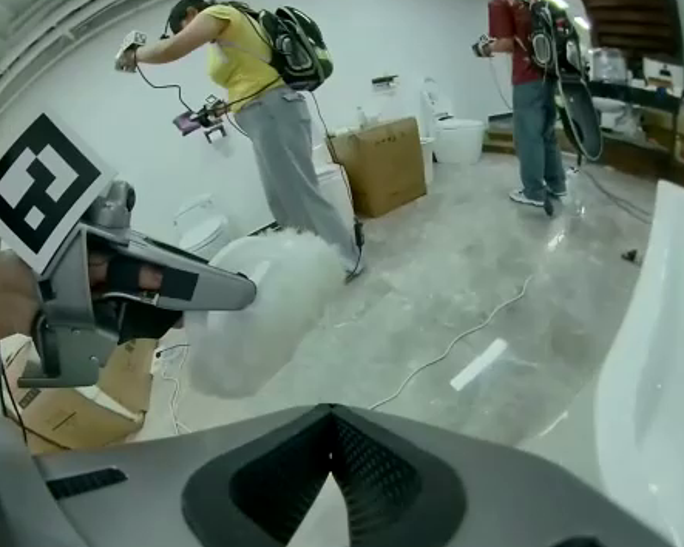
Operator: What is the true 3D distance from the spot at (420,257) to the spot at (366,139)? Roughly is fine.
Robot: 0.88 m
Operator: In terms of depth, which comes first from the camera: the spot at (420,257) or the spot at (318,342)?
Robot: the spot at (318,342)
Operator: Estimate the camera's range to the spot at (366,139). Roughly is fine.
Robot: 1.46 m
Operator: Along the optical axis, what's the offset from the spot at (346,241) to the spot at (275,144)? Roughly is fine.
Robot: -0.30 m
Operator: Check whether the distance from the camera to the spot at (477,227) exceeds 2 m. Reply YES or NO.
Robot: NO
